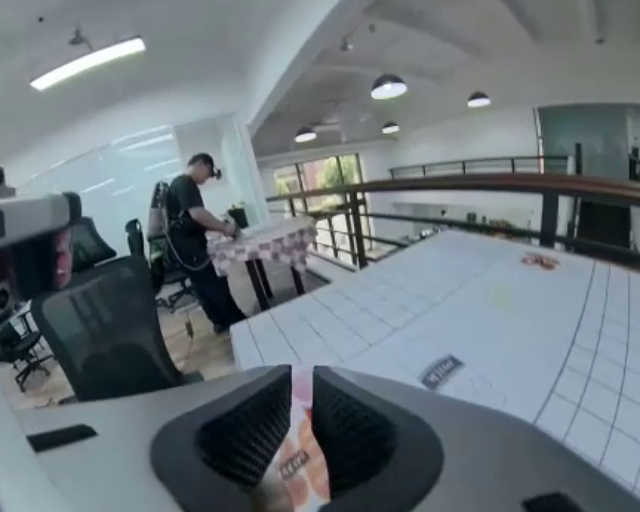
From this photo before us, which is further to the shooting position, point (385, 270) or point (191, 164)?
point (191, 164)

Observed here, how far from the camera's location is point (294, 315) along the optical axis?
601 millimetres

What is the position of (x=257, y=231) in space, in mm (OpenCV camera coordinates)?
(-561, -220, 1946)

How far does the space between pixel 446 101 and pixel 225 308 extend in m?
6.871

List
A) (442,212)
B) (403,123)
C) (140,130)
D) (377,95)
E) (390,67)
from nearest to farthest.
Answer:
(140,130) → (377,95) → (390,67) → (403,123) → (442,212)

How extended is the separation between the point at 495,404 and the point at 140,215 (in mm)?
3583

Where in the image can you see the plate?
(288,481)

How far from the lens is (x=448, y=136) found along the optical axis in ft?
17.978

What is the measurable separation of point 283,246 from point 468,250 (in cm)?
115.6

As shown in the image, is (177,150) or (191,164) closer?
(191,164)

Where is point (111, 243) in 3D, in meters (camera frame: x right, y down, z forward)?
(-2.813, -0.188, 2.347)

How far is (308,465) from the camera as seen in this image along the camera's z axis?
0.237 metres

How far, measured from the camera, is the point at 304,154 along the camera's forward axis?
18.779 feet

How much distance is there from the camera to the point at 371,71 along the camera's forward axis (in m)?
4.119

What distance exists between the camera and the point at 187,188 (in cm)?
142.3

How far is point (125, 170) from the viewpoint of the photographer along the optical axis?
227.7 centimetres

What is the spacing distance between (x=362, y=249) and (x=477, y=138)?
566.0cm

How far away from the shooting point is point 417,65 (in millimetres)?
3942
